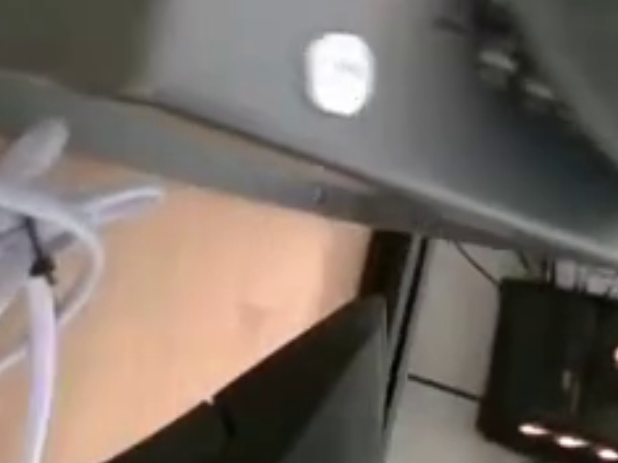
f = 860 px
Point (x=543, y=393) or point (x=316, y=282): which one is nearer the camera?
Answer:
Point (x=316, y=282)
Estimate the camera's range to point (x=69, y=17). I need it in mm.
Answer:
About 93 mm
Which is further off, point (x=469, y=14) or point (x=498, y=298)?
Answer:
Point (x=498, y=298)
